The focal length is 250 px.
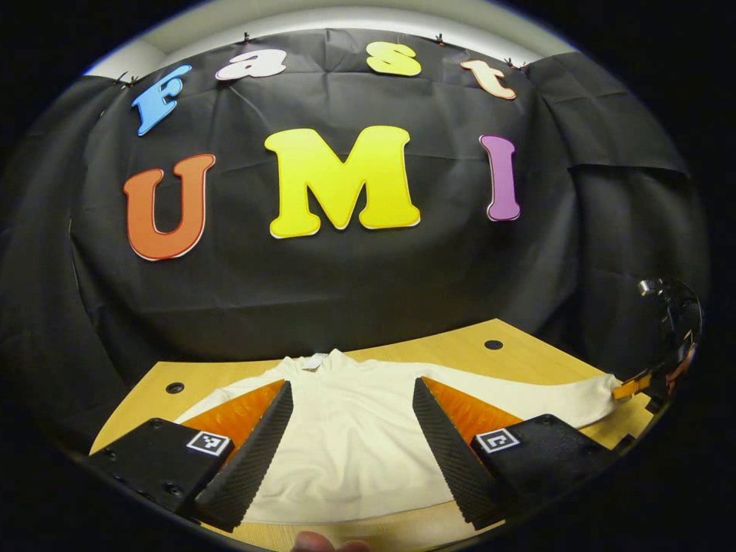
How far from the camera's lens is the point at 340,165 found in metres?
0.479

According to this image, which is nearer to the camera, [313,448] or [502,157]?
[313,448]

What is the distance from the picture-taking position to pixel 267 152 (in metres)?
0.450

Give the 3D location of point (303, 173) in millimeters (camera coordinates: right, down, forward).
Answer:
(-134, -249, 469)

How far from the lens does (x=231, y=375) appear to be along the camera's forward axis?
0.461 metres

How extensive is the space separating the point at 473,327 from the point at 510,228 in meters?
0.345

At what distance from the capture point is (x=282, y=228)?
48.8 centimetres

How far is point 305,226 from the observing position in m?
0.496

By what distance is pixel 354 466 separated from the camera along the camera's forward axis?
0.742 ft

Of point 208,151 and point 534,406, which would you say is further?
point 208,151

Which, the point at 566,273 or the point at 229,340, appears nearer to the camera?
the point at 229,340

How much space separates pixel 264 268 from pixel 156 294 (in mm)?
320

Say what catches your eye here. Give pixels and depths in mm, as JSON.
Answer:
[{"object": "white garment", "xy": [350, 452], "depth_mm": 252}, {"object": "table", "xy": [451, 349], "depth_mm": 567}]

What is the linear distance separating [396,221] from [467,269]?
0.244m

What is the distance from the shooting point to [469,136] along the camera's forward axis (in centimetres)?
52.0

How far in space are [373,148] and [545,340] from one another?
0.941m

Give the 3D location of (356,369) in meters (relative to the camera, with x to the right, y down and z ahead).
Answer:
(-0.024, 0.229, 0.497)

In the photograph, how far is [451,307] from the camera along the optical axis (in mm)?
633
